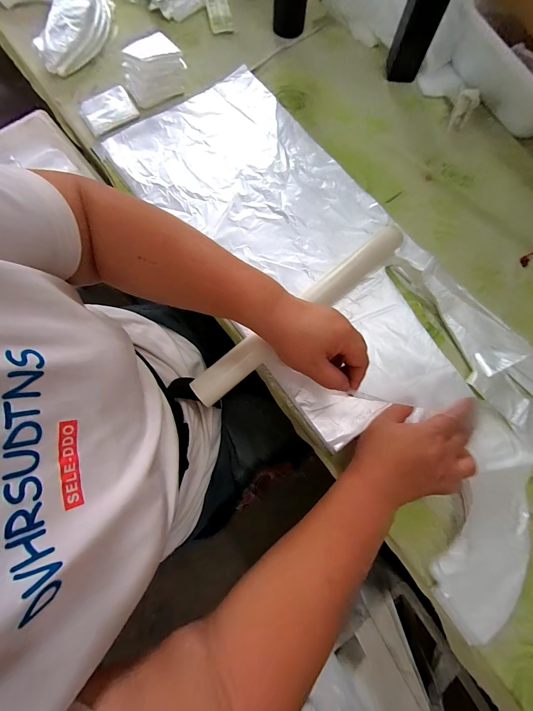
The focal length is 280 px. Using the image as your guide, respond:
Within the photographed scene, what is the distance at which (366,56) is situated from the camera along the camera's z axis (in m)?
0.546

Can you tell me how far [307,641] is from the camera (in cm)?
22.9

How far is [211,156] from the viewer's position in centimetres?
47.4

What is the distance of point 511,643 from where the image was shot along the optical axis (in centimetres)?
31.9

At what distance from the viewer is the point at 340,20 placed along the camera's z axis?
53.4 centimetres

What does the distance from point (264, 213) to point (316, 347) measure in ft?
0.941

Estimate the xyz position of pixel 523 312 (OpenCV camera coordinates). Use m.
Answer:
(0.401, -0.068, 0.429)

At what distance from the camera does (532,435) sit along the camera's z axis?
0.371m

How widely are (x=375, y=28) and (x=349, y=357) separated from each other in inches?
27.75

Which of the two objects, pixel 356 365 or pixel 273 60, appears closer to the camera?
pixel 356 365

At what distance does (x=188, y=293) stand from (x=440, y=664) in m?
0.925

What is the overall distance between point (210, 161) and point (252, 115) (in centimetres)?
11.6

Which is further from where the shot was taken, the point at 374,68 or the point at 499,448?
the point at 374,68

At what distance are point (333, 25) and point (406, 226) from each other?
18.01 inches

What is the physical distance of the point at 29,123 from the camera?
55.1 centimetres

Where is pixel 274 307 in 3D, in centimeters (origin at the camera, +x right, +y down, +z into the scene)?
(0.8, -4.7, 27.0)

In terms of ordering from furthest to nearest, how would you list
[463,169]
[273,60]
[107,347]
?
[273,60] → [463,169] → [107,347]

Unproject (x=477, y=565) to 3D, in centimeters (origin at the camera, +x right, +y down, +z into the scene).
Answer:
(24.6, 24.4, 32.7)

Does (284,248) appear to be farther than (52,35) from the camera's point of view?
No

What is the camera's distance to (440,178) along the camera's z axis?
48.0cm

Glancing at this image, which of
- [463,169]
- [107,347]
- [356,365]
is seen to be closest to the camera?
[107,347]

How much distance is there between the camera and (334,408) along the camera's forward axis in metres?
0.370

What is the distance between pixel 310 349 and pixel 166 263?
6.39 inches
